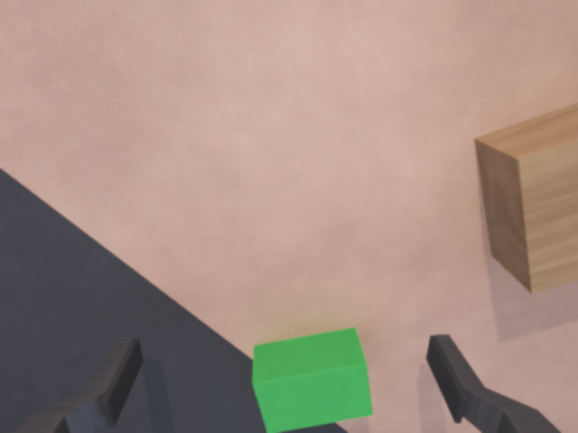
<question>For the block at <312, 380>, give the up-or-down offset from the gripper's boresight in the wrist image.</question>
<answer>0.011 meters down.</answer>
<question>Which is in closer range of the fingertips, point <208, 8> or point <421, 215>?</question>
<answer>Point <421, 215>.</answer>
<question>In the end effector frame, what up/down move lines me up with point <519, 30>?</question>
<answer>0.105 meters up.</answer>
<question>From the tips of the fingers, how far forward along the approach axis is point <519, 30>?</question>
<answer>0.017 meters.</answer>
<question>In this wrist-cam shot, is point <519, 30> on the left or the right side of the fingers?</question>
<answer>Right.</answer>
